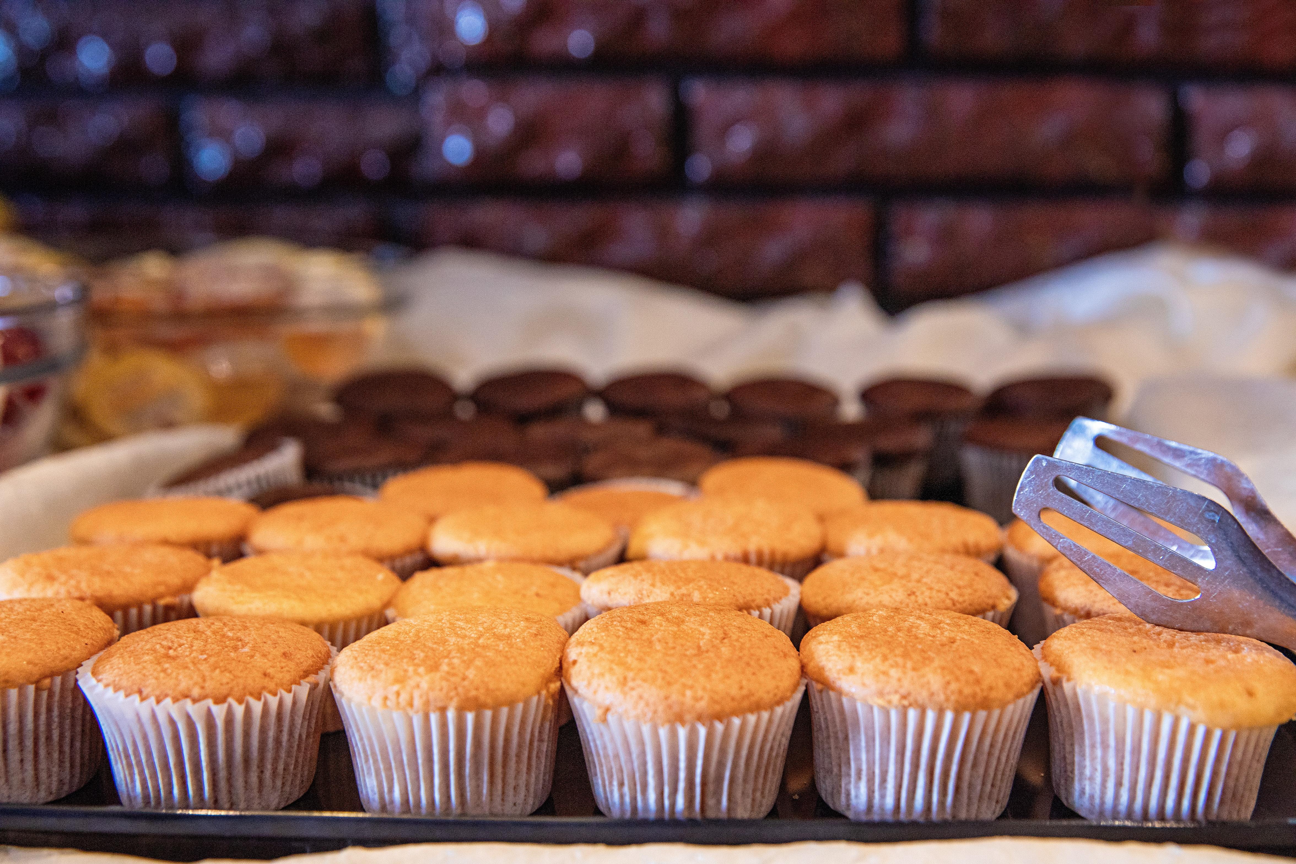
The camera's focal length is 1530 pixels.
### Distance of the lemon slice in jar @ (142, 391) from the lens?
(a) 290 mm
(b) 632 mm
b

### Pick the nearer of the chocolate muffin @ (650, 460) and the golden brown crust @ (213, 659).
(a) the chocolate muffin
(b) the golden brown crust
b

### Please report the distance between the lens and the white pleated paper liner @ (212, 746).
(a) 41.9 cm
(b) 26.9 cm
a

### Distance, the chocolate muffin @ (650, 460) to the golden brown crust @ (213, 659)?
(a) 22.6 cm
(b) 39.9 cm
a

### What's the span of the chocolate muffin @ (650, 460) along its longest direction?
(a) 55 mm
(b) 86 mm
a

